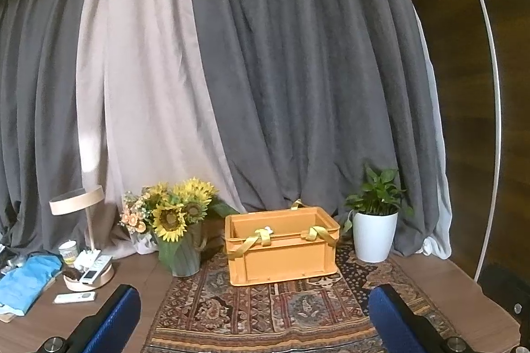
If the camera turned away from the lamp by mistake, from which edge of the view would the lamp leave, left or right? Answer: left
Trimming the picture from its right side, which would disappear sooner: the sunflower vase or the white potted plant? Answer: the white potted plant
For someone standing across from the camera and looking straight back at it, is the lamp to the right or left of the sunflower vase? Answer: right
